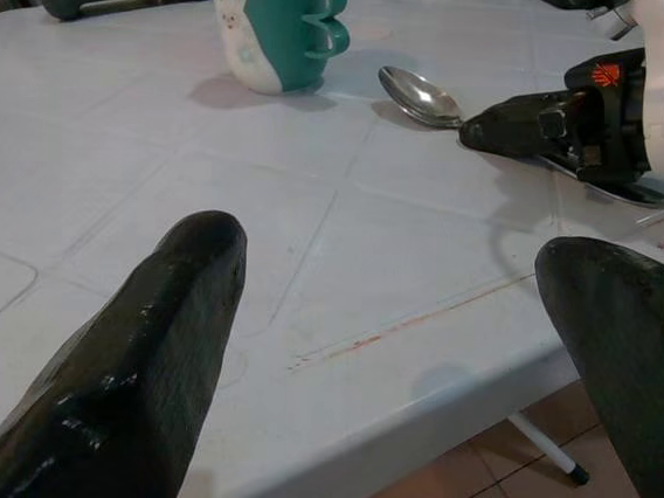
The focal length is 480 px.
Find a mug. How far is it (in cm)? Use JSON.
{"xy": [274, 13], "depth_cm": 30.9}
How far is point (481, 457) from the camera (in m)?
0.86
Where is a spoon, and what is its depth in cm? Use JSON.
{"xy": [420, 96], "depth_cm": 31.7}
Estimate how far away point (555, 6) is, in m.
0.58
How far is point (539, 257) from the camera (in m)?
0.11
